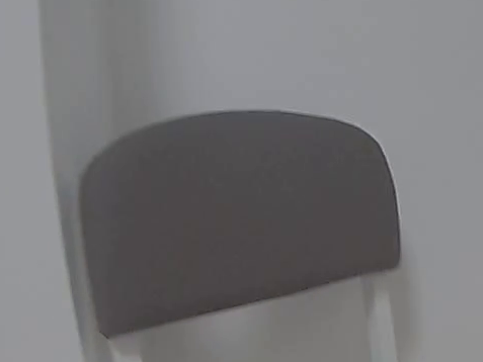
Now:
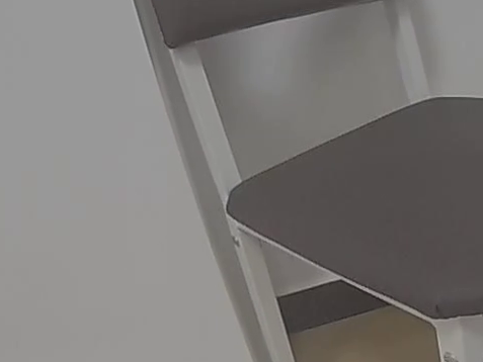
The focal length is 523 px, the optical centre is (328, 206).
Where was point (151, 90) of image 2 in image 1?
out of view
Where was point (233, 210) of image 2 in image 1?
out of view
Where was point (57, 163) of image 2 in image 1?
out of view
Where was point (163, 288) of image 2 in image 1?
out of view
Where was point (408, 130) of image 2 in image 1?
out of view
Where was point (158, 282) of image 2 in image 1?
out of view
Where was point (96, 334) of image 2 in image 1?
out of view
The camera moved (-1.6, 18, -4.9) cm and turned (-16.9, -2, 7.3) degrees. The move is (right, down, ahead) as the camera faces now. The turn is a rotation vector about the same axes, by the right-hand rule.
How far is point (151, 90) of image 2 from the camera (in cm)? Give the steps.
Same point in image 1: out of view, so can't triangulate
Estimated depth ≈ 55.4 cm
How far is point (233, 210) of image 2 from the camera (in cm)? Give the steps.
Same point in image 1: out of view, so can't triangulate
Estimated depth ≈ 57.3 cm
